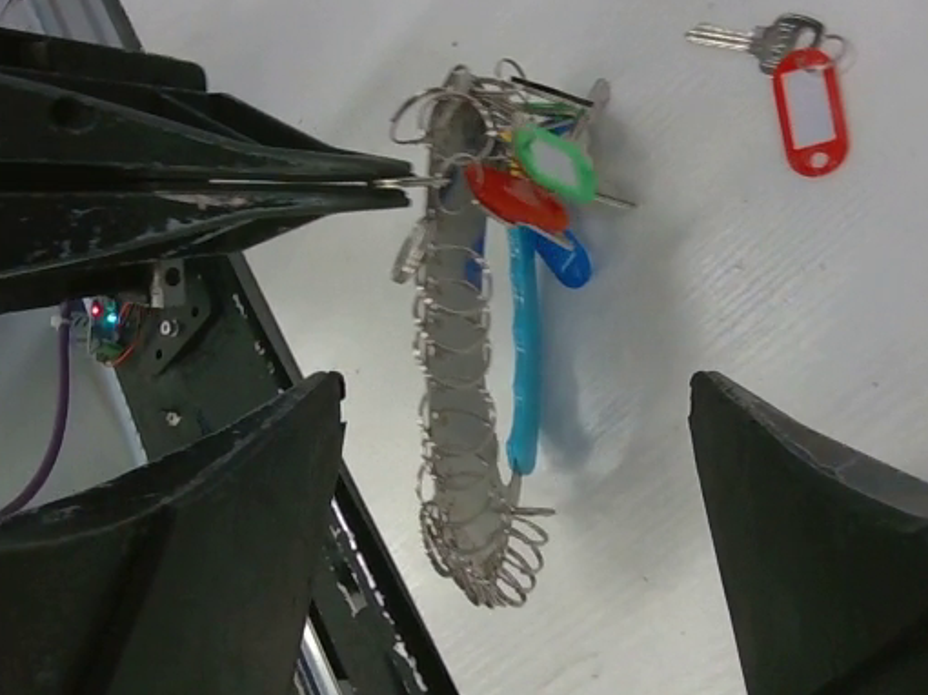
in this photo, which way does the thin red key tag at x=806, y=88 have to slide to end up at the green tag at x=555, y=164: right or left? left
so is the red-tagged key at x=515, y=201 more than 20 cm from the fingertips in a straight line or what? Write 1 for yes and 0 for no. 0
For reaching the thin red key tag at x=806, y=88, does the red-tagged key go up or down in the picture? up
